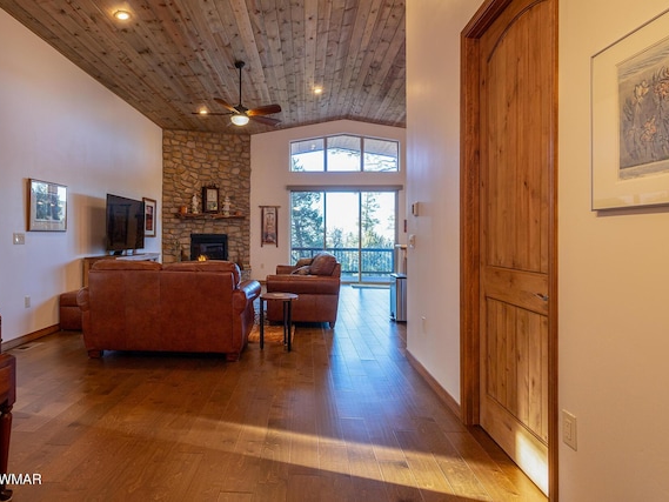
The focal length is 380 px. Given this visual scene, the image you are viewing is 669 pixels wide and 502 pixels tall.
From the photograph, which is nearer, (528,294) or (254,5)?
(528,294)

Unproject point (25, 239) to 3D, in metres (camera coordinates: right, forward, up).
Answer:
(-3.42, 4.06, 0.13)

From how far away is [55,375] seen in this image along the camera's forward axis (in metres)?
3.00

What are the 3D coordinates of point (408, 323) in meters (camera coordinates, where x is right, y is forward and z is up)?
(0.72, 3.71, -0.71)

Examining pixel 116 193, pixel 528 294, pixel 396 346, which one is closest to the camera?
pixel 528 294

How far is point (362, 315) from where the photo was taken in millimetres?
5711

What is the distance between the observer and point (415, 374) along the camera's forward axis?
10.4ft

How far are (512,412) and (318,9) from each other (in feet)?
15.1

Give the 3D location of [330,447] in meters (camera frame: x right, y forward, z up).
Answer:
(-0.02, 2.01, -1.05)

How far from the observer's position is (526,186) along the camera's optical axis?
1.81 metres

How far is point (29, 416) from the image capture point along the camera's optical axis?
2275 mm

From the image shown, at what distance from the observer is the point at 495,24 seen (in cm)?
211

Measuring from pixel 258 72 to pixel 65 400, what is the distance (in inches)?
202

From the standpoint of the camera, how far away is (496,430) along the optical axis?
2.08 meters

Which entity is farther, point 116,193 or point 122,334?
point 116,193

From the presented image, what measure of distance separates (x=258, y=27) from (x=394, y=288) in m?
3.84

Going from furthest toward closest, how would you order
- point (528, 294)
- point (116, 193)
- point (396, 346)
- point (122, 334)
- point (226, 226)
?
point (226, 226) > point (116, 193) > point (396, 346) > point (122, 334) > point (528, 294)

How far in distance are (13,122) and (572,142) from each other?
16.4 ft

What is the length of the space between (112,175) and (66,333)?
8.94 feet

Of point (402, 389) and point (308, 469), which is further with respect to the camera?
point (402, 389)

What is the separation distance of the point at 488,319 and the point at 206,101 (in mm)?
6417

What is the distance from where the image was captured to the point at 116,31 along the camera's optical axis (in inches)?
169

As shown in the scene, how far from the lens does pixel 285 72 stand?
604 centimetres
